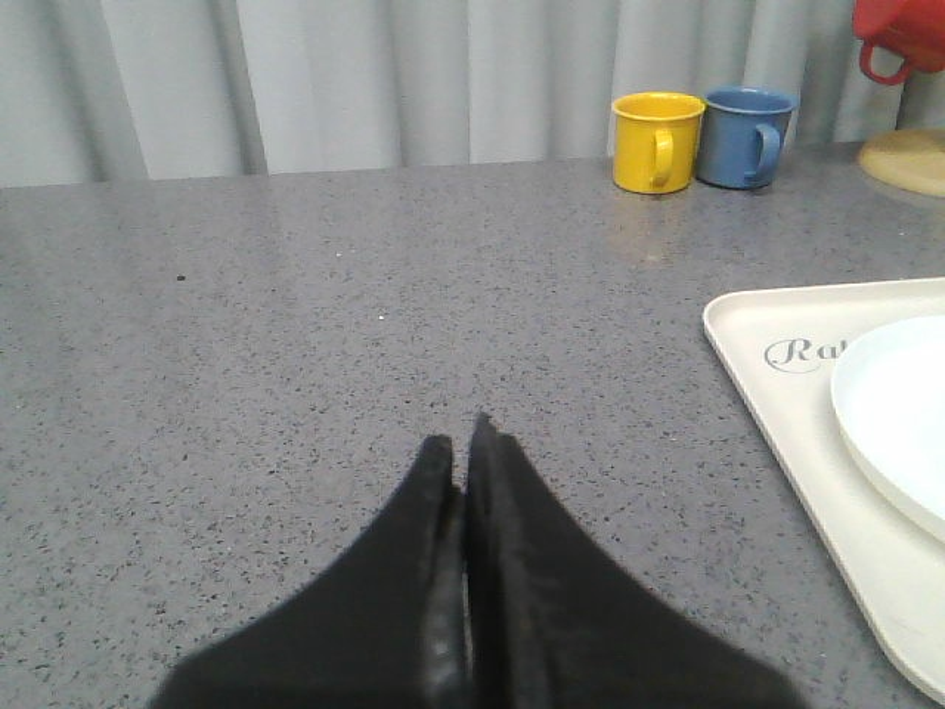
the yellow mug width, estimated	6.8 cm
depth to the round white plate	37.4 cm
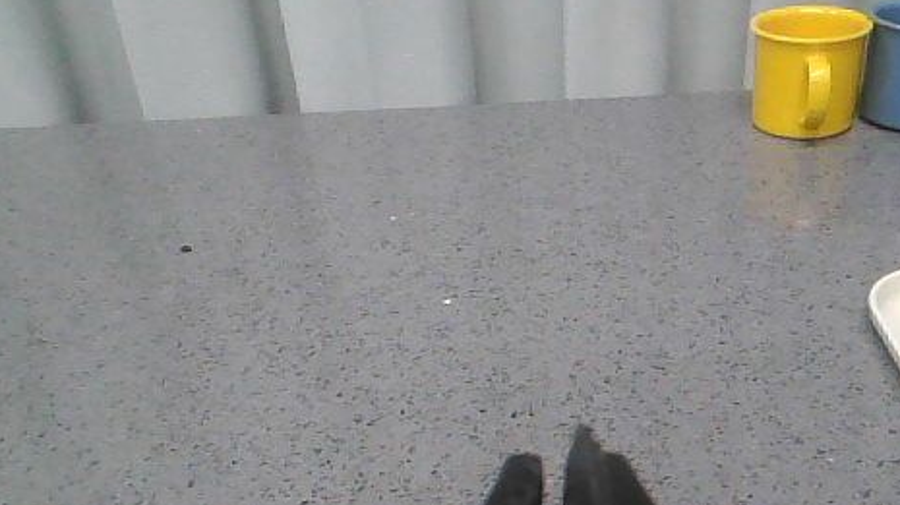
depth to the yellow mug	58.5 cm
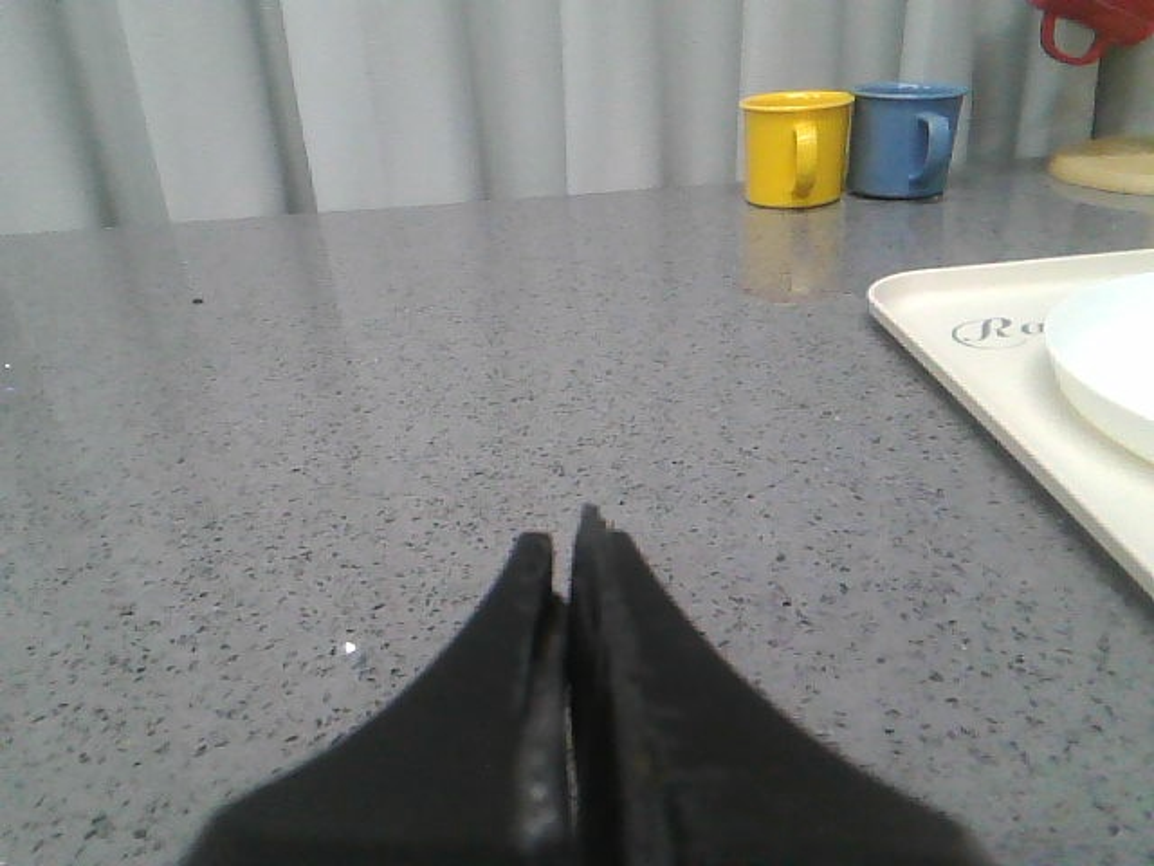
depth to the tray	39.7 cm
